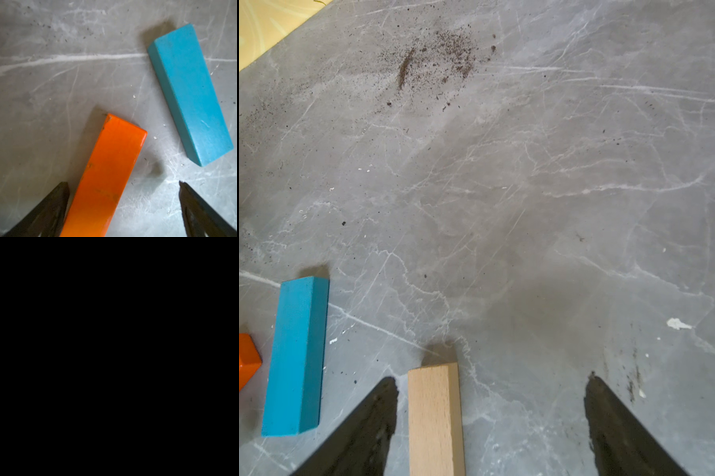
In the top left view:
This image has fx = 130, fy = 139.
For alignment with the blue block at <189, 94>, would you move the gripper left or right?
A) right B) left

A)

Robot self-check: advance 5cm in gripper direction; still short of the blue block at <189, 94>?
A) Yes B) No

B)

